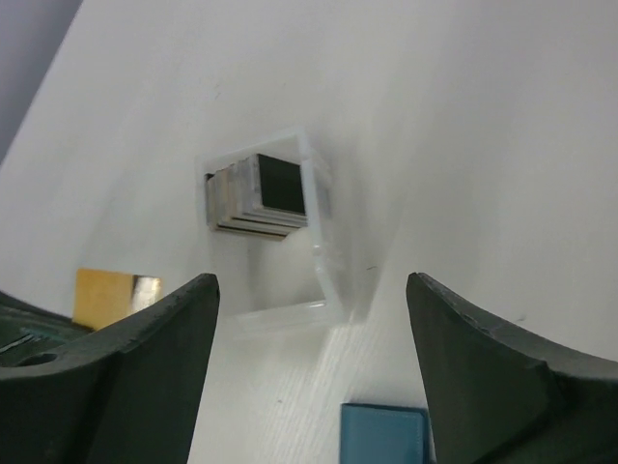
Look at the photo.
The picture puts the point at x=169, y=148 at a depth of 53.6 centimeters.
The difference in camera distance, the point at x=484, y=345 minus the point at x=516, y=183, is -29.8 centimeters.
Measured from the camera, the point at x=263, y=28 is 53.0 centimeters away.
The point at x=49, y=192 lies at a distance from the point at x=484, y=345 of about 65.5 centimeters.
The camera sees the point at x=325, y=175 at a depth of 42.7 centimeters.
